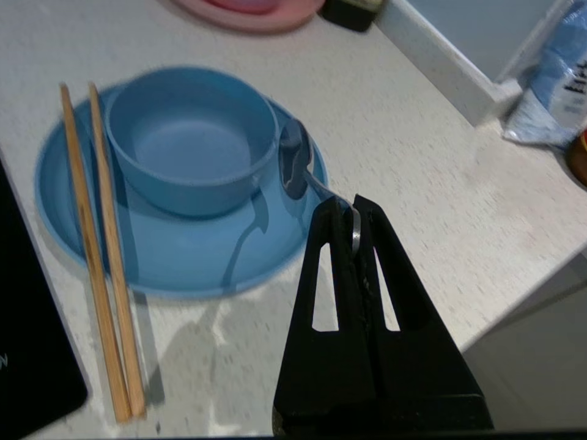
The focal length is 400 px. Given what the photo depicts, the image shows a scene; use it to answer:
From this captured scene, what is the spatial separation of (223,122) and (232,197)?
8.1cm

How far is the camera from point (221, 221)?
0.287 metres

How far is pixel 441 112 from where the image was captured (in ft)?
1.386

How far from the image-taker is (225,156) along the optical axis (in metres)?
0.314

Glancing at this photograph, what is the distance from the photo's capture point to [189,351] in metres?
0.246

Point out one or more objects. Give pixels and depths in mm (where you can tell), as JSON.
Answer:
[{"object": "chopsticks", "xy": [95, 266], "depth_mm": 239}, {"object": "bowl", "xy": [192, 141], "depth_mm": 315}, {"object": "spoon", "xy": [295, 160]}, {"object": "plate", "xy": [174, 263], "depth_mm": 265}, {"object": "table", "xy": [417, 159], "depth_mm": 377}]

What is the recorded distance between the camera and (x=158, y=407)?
226mm

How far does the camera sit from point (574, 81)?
377 mm

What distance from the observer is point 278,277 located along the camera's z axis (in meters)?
0.282

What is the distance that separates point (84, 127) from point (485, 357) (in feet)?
2.173

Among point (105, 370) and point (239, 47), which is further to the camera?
point (239, 47)

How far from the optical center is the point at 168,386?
233mm

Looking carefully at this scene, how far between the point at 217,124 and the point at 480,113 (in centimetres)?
27.7

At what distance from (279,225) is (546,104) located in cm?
31.6

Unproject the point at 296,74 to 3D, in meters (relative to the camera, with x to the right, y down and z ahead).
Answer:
(0.004, -0.147, 0.403)

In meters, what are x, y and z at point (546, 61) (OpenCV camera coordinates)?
(0.257, -0.161, 0.384)

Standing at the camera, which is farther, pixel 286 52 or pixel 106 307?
pixel 286 52
